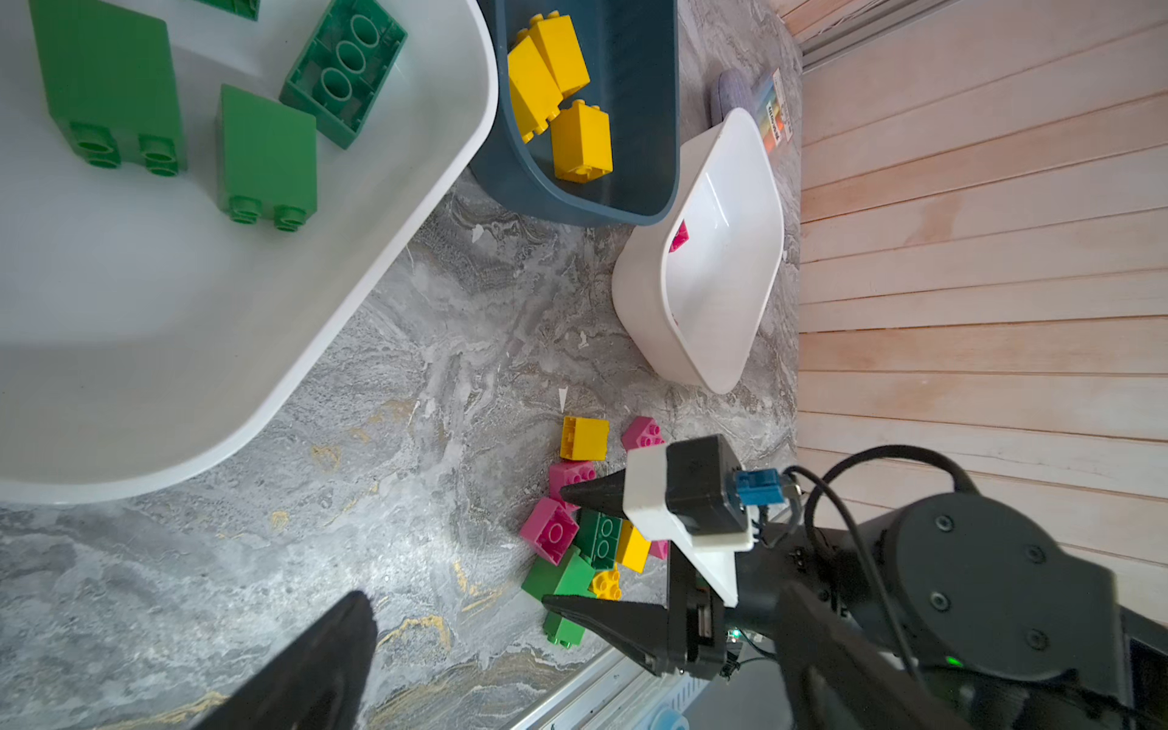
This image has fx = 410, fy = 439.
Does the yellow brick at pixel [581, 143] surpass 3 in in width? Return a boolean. False
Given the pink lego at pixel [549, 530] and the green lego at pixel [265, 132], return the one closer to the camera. The green lego
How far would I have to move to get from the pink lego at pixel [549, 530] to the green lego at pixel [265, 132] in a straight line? 10.2 in
